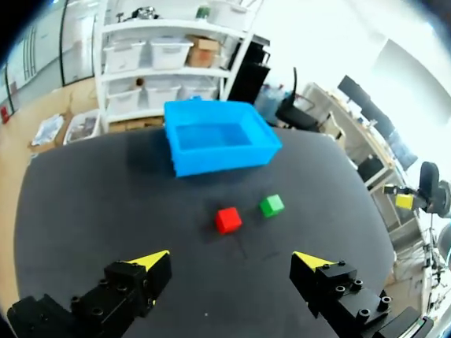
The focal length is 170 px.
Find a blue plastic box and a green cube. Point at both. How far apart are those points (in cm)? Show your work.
Blue plastic box: at (213, 135), depth ≈ 39.0 cm
Green cube: at (271, 205), depth ≈ 30.3 cm
Difference in the image plane ≈ 20.1 cm
Depth difference = 39.0 - 30.3 = 8.7 cm
Distance = √(difference in the image plane² + depth difference²) = √(20.1² + 8.7²) = 21.9 cm
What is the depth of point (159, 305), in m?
0.183
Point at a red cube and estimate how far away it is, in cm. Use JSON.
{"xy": [229, 222], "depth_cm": 25.7}
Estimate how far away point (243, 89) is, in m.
1.491
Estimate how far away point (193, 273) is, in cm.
22.5
